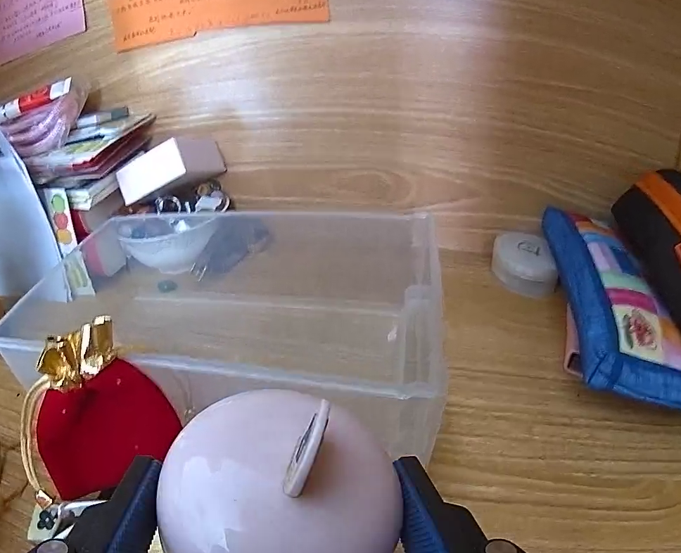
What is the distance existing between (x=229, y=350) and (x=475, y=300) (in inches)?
7.81

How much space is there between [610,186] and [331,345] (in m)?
0.294

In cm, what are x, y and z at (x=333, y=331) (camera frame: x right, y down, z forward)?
(-0.5, 3.9, 31.0)

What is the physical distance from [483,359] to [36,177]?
388 millimetres

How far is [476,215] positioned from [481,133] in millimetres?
77

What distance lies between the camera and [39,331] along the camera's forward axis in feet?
0.789

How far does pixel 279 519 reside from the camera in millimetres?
76

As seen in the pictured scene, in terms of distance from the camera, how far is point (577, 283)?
0.896 feet

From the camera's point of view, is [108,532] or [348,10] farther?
[348,10]

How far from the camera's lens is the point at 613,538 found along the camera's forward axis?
0.168 metres

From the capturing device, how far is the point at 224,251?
1.077 ft

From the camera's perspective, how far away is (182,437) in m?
0.094

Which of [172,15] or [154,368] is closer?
[154,368]

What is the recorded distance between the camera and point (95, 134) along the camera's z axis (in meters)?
0.330

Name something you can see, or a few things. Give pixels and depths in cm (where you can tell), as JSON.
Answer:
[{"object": "pink dome", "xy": [281, 510], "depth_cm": 7.7}, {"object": "tabletop", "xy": [562, 496], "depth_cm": 19.4}, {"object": "clear bin", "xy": [421, 313]}]

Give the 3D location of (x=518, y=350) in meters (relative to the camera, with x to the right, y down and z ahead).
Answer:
(0.131, 0.048, 0.295)

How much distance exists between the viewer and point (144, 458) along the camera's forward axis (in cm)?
9.4

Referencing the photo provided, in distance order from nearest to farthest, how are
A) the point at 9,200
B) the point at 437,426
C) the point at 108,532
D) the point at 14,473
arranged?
the point at 108,532 < the point at 437,426 < the point at 14,473 < the point at 9,200
